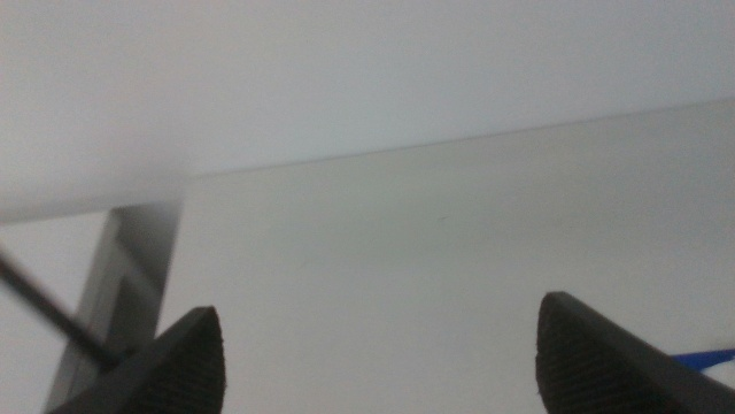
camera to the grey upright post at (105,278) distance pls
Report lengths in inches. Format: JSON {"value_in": 24.8}
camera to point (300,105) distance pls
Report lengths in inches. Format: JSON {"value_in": 23.9}
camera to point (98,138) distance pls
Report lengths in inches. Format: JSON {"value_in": 24.1}
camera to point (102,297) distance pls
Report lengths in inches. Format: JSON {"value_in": 24.2}
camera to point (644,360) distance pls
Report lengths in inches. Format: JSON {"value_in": 3.4}
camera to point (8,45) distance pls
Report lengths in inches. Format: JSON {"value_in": 20.7}
